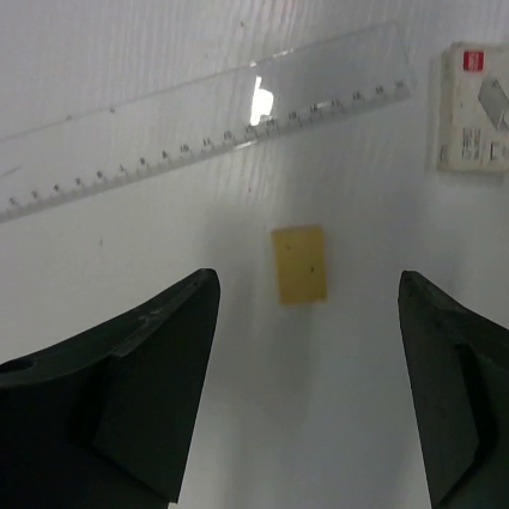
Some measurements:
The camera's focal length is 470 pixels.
| the ruler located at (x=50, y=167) forward distance from tips along the tool axis (m) | 0.066 |
| the ruler left or right of hand | left |
